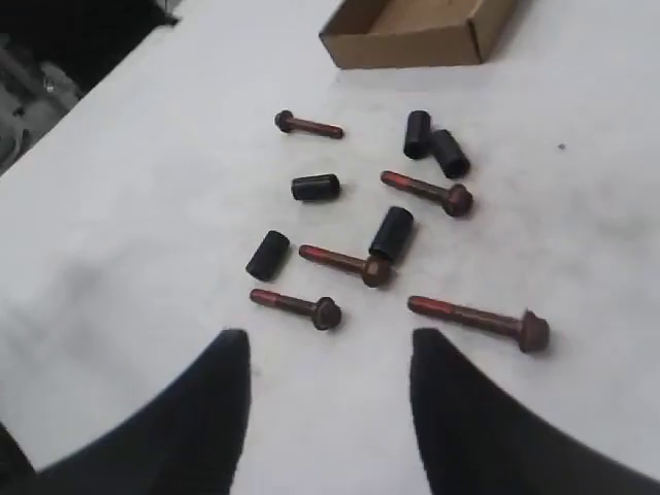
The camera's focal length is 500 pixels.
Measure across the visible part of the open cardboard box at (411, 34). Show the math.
True size: about 15.9 cm
Edges: (320, 34), (500, 34)
Apparent size = 500 - 320 = 180 px
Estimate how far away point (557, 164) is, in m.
0.305
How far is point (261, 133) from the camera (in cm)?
47.7
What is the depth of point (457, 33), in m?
0.383
